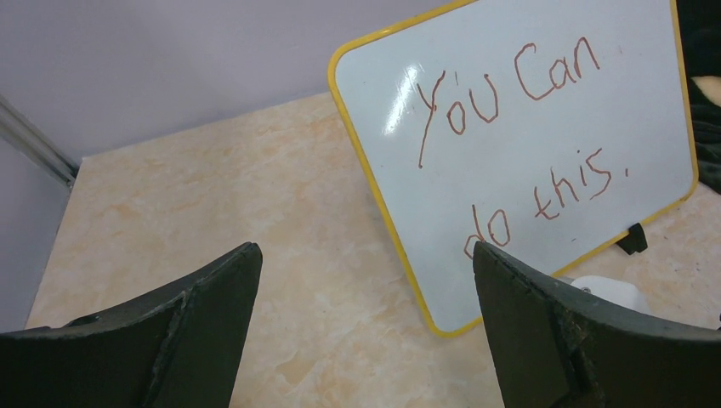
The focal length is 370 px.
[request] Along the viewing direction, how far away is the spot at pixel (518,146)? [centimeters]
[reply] approximately 33.5 centimeters
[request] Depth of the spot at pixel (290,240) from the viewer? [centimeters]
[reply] approximately 47.9 centimeters
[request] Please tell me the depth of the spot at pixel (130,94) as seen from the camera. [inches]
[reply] approximately 23.5 inches
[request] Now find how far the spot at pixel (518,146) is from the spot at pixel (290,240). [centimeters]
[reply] approximately 29.5 centimeters
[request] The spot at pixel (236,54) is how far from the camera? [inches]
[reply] approximately 23.4 inches
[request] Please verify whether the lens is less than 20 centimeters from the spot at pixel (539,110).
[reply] no
